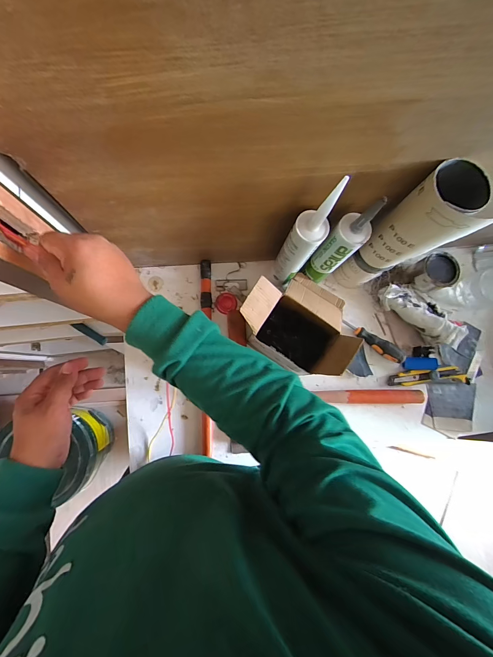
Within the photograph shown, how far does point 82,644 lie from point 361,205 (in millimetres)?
520

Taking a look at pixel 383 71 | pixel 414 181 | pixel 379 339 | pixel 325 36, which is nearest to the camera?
pixel 325 36

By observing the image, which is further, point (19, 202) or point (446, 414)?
point (446, 414)

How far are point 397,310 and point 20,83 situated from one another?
0.632 m

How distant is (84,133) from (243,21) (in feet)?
0.530

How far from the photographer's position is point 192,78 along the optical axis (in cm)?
22.6

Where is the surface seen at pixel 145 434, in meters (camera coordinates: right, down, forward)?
(-0.186, 0.195, 0.554)

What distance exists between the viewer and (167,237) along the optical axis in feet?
1.613

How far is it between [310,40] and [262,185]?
16.5cm

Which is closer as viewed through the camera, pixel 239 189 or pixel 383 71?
pixel 383 71

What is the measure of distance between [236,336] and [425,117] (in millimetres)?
420

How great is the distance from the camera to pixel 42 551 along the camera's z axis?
332 millimetres

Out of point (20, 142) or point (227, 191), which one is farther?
point (227, 191)

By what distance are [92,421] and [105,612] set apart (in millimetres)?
1023

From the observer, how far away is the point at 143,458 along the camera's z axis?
0.548 meters

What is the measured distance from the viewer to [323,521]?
0.778 feet

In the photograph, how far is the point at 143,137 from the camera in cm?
27.7

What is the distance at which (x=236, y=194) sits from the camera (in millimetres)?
389

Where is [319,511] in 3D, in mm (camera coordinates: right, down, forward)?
(59, 149, 244)

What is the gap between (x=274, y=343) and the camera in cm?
54.3

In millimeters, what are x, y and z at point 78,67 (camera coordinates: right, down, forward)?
(-118, -183, 211)

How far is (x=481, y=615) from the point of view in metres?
0.167

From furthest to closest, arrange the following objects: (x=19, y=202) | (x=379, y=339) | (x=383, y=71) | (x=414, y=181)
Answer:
(x=379, y=339) > (x=414, y=181) > (x=19, y=202) > (x=383, y=71)
